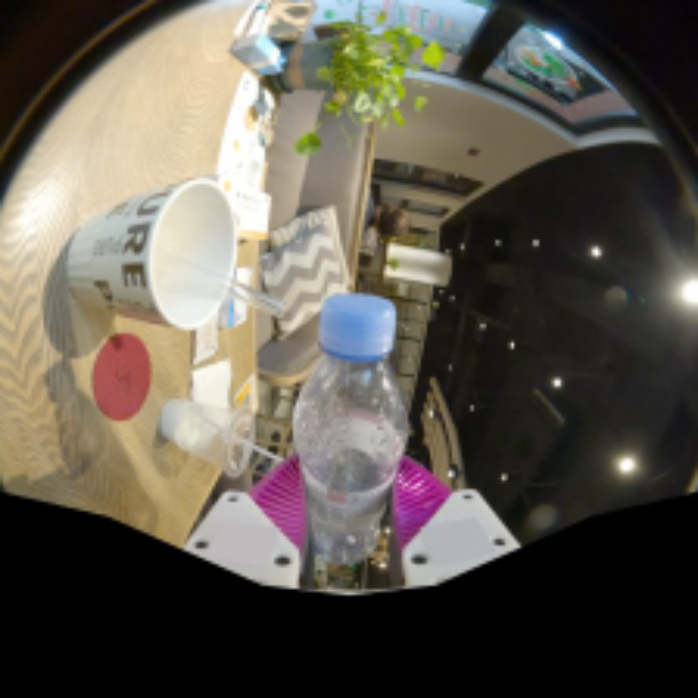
Of the spot at 459,135 and the spot at 509,275, which lies nearer to the camera?
spot at 459,135
How far from the spot at 310,182 is the spot at 440,359? Measure in feet. Number only.
18.5
Tell me the distance from the viewpoint to the spot at 322,232. Measure in feet. Number only.
3.8
I'm trying to figure out if the spot at 310,347 or the spot at 291,232 is closer to the camera. Which?
spot at 291,232
what is distance of the spot at 310,182 to the camera
Measure in feet. Number only.
3.9
Give an estimate of the distance between the spot at 291,232 and the spot at 459,135. Measure in feet. Number only.
6.6
Is the spot at 440,359 less than 8 ft from the camera? Write 1 for yes and 0 for no.
0
